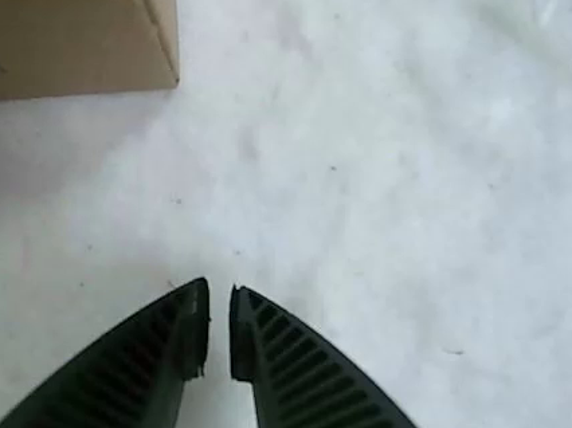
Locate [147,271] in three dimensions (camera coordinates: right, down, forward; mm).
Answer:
(-36, 15, 154)

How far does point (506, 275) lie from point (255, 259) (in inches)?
2.44

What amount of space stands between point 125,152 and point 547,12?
117mm

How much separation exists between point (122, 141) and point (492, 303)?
102mm

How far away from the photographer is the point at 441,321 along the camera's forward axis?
0.505ft

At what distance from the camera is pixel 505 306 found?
0.155 m

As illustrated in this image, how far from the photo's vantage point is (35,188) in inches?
6.14

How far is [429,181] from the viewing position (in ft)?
0.524

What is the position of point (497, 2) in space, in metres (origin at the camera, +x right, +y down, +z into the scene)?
(0.055, -0.056, 0.169)

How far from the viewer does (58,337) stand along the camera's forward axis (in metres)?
0.151

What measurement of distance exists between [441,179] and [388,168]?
0.043 feet

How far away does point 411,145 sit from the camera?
161 mm

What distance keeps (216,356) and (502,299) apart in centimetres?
7.2

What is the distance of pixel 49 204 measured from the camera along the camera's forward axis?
156 mm

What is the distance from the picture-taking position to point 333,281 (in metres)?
0.155

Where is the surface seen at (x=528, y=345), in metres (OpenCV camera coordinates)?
(0.058, 0.032, 0.154)

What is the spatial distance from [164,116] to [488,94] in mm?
84

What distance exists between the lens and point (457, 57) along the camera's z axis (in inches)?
6.52
